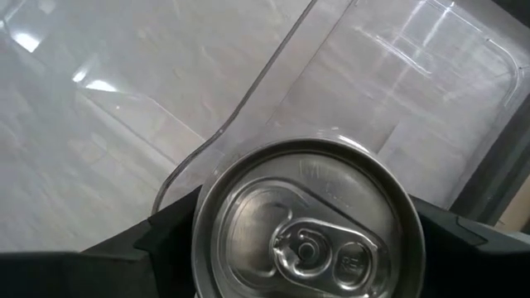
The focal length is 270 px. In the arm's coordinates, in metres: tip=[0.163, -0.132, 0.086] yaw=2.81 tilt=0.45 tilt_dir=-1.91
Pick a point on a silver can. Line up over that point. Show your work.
Silver can: pixel (308, 232)
Where the gripper would land: (296, 194)
Offset right in the picture ≈ -0.001 m
Offset up in the picture ≈ -0.008 m
Picture right, in the arm's axes = (cos(yaw), sin(yaw)) = (cos(2.81), sin(2.81)) = (-0.946, 0.326)
Picture up, in the arm's axes = (-sin(yaw), cos(yaw)) = (-0.326, -0.946)
Move = offset right · picture right + offset up · picture up = -0.001 · (-0.946, 0.326) + (-0.008) · (-0.326, -0.946) = (0.004, 0.007) m
New position = tip + move = (0.163, -0.132) + (0.004, 0.007) = (0.167, -0.125) m
Length of the move = √(0.004² + 0.007²) = 0.008 m
Lined up to begin with (within 0.02 m)? 0.008 < 0.02, so yes
